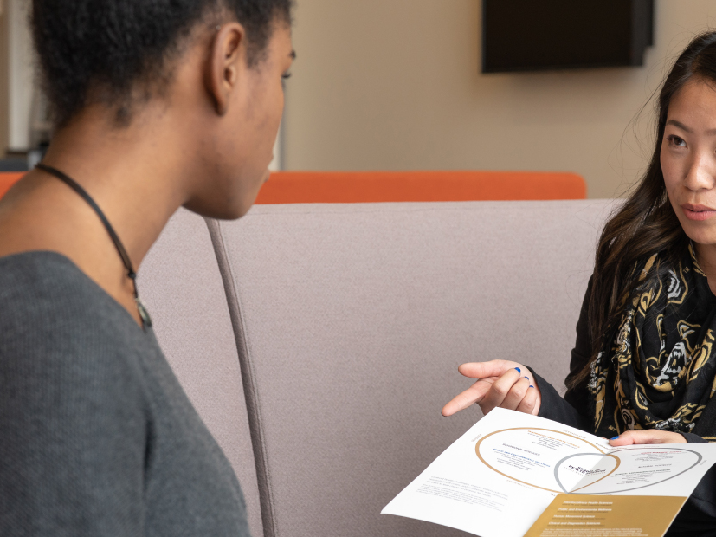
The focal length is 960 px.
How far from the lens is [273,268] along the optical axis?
4.73 ft

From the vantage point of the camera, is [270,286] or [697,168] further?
[270,286]

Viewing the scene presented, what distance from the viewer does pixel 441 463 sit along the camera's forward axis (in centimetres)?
102

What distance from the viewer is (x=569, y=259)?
1642mm

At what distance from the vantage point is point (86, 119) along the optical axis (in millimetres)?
561

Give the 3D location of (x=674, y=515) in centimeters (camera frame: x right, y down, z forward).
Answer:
(30, 23, 89)

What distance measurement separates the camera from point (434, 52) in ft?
19.5

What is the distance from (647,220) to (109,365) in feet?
3.57

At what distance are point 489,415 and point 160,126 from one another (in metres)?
0.64

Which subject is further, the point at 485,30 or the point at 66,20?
the point at 485,30

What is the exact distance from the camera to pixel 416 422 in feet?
4.84

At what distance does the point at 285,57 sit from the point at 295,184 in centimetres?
177

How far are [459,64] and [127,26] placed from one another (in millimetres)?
5442

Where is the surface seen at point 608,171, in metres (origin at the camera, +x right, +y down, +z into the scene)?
(1.33, -0.52, 5.03)

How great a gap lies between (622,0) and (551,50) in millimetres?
510

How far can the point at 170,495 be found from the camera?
0.52 meters

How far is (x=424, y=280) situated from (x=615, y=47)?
3.74m

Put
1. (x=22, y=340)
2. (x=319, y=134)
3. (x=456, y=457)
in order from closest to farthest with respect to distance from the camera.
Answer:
(x=22, y=340)
(x=456, y=457)
(x=319, y=134)

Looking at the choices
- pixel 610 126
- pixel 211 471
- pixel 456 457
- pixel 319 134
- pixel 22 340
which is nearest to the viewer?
pixel 22 340

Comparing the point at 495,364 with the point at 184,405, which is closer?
the point at 184,405

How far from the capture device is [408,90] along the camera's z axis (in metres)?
6.14

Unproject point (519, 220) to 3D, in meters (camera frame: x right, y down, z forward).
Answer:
(0.27, -0.08, 1.61)

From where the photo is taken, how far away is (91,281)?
506 mm
